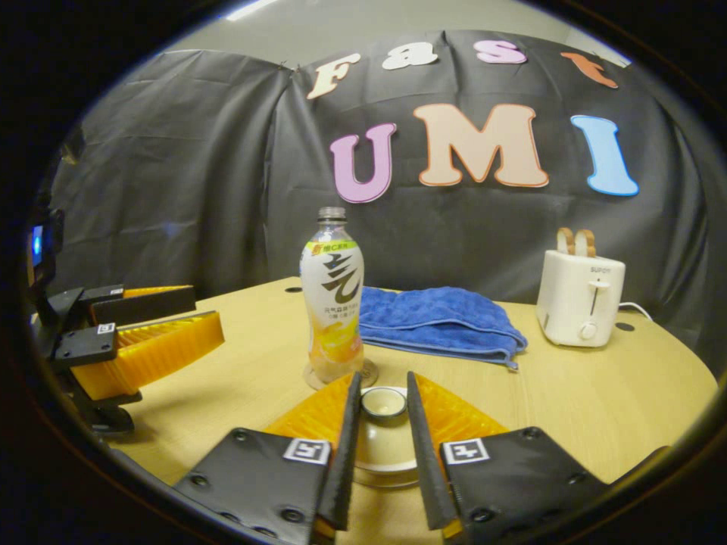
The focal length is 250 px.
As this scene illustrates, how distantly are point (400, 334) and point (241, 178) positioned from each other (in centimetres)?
106.8

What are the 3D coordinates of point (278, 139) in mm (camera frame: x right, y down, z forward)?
(-461, -773, 1019)

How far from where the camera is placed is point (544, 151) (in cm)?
44.2

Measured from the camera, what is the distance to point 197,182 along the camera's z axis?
78.6 centimetres

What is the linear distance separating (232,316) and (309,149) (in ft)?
2.732

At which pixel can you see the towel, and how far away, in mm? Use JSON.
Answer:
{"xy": [438, 321], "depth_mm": 347}

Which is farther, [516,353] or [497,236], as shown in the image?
[497,236]

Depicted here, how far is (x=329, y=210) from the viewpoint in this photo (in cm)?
21.9

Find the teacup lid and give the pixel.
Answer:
(382, 434)

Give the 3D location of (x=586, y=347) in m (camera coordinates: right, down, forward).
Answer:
(0.370, 0.144, 0.256)

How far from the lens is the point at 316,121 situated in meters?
0.885

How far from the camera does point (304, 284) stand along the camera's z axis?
21.9cm

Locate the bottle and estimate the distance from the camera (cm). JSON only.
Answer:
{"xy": [331, 302], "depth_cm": 21.1}

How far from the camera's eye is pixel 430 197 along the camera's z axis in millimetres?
670

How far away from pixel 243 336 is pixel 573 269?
561 millimetres

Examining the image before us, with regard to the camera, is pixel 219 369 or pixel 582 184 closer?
pixel 219 369

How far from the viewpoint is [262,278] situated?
1.090m

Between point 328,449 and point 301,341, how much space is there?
32.6 centimetres

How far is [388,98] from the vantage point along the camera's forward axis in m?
0.683

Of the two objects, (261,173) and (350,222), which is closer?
(350,222)
